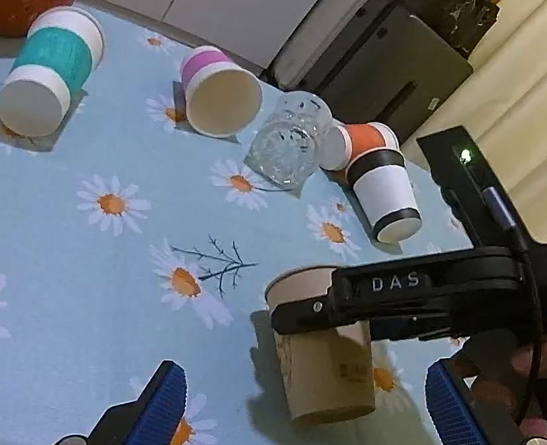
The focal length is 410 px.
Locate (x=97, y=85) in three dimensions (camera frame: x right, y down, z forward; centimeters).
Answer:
(-17.0, -13.3, 34.9)

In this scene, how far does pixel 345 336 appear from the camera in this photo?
0.732 feet

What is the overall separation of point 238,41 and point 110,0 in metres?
0.575

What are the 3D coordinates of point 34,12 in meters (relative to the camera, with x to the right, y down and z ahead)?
(-0.225, -0.200, 0.294)

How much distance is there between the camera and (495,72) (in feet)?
3.824

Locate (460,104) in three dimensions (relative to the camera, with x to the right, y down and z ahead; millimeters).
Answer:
(635, -423, 1265)

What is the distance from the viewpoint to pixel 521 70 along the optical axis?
1.083m

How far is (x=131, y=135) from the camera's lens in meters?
0.331

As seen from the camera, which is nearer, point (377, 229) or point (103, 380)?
point (103, 380)

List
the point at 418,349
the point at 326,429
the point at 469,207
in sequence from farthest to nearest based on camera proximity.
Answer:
1. the point at 418,349
2. the point at 326,429
3. the point at 469,207

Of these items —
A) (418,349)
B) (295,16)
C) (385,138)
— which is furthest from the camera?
(295,16)

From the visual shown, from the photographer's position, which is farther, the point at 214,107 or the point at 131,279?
the point at 214,107

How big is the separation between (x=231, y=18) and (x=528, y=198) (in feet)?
4.249

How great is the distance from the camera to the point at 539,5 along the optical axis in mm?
1052

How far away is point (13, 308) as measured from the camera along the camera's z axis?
0.183 meters

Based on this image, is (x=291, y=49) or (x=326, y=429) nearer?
(x=326, y=429)

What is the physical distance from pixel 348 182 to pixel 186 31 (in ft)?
4.500

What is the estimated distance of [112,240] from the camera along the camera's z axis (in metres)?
0.252

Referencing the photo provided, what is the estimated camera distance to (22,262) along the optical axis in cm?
20.3

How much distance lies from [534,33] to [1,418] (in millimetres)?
1532

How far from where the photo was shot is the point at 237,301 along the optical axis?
27.8 cm

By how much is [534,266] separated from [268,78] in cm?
170.3

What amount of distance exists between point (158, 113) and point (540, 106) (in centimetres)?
114.3
